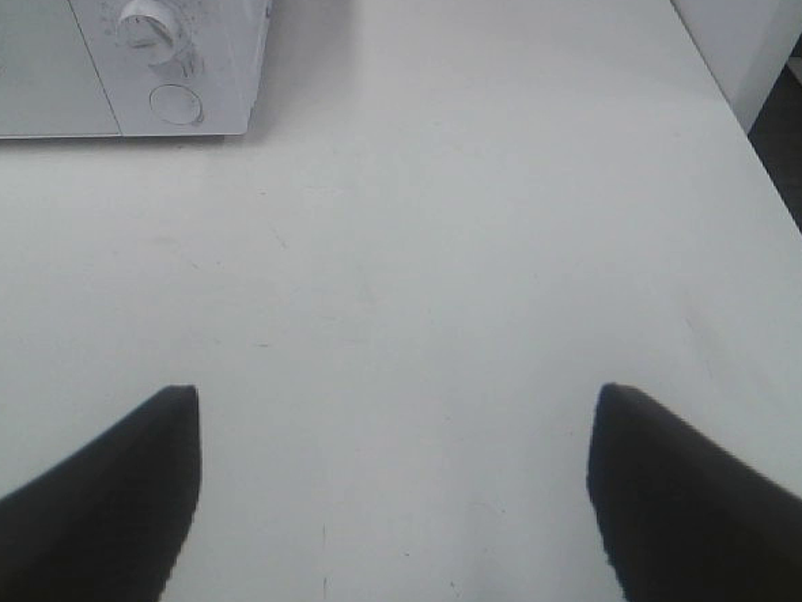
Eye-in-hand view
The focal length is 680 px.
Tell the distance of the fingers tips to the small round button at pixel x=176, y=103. approx. 425mm
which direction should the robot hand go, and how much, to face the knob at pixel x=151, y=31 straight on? left: 146mm and up: 52mm
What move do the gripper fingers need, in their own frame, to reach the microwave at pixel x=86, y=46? left: 197mm, up: 41mm and forward: 374mm
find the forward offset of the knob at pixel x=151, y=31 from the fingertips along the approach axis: approx. 349mm
